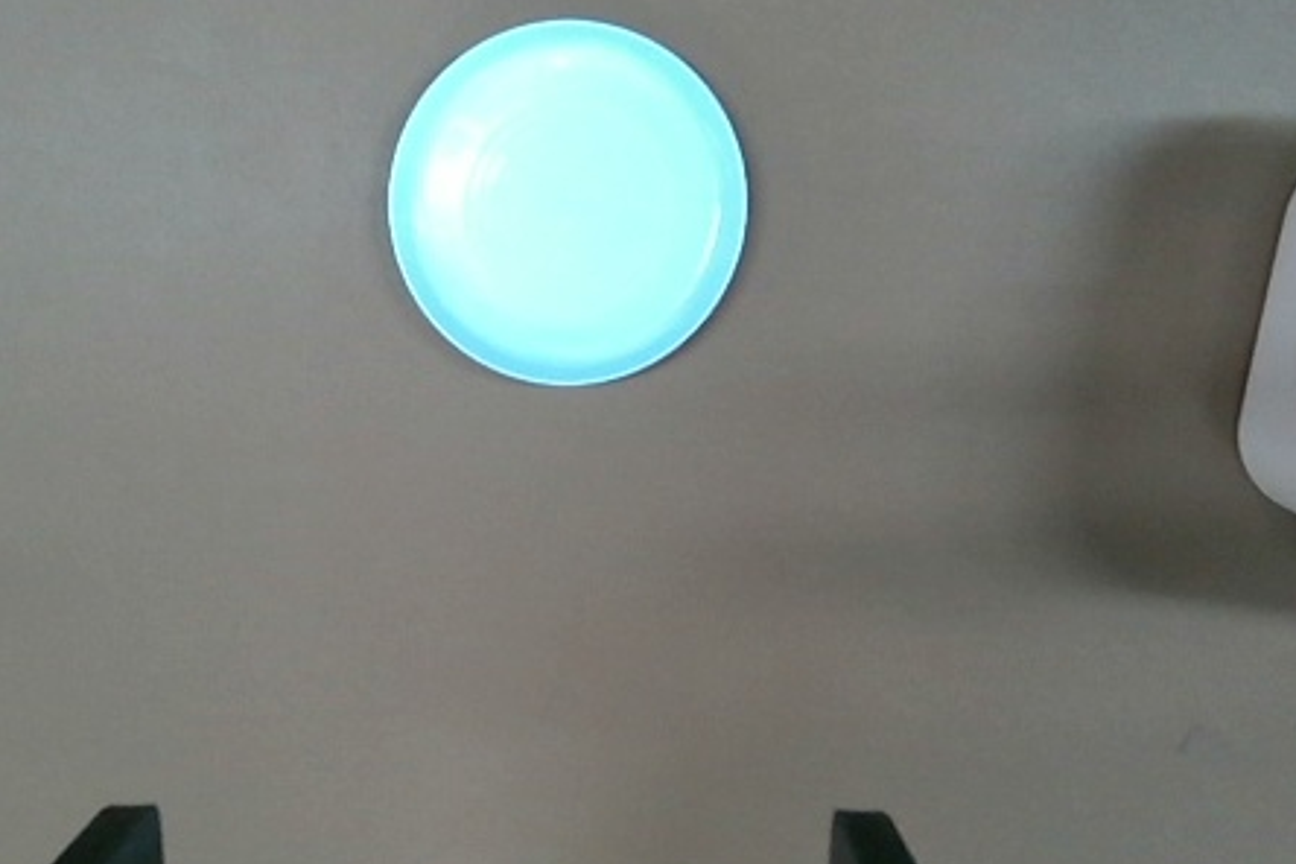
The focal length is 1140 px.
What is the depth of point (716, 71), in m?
0.585
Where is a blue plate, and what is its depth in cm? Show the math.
Location: (567, 185)
Edge pixels: (567, 21), (567, 383)
Apparent span = 383 - 21 = 362 px
Actual span ≈ 18.4 cm
Distance from the camera = focal length · actual span / apparent span = 1140 · 18.4 / 362 = 57.9 cm
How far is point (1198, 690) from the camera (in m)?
0.631
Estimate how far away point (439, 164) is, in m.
0.588
